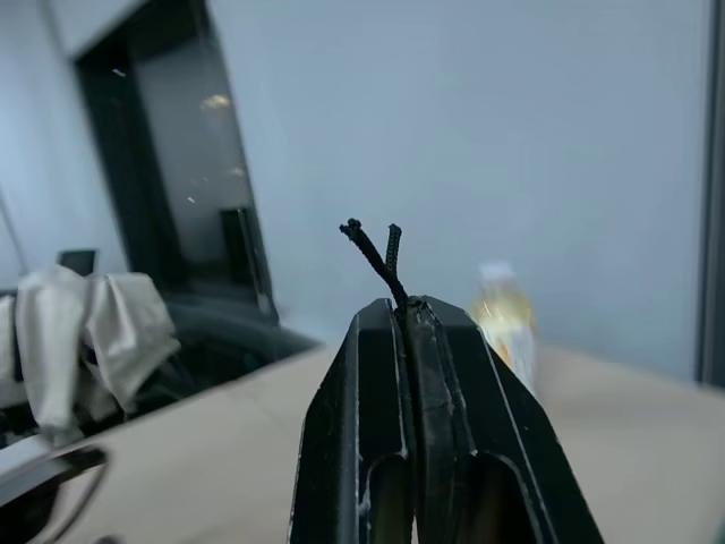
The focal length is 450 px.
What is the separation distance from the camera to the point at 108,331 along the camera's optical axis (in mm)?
1110

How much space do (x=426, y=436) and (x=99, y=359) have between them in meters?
1.20

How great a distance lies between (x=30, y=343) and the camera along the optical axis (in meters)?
1.04

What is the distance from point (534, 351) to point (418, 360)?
40.6cm

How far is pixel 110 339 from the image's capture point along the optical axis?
1110 millimetres

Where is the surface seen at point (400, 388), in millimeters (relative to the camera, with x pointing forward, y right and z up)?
(66, 6, -17)

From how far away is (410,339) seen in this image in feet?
0.25

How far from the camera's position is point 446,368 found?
6.8 cm

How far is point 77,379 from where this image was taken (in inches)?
41.68

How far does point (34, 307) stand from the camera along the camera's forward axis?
3.504 feet

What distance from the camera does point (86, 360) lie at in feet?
3.53

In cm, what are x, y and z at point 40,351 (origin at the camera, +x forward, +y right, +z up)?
(104.9, -75.2, -19.0)

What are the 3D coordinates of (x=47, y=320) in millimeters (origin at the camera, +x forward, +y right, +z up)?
(1063, -746, -116)

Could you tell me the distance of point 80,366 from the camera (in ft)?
3.52
